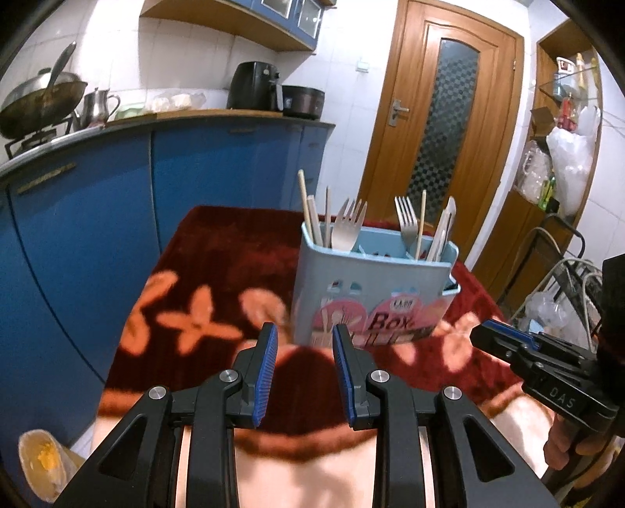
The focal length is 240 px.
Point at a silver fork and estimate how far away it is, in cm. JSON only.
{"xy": [348, 223], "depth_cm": 22.4}
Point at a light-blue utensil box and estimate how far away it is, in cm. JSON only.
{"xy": [389, 297], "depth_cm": 21.7}
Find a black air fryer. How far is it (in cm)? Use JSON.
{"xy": [254, 88], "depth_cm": 90.6}
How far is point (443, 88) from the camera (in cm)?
97.5
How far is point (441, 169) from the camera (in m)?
1.250
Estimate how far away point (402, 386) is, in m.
0.071
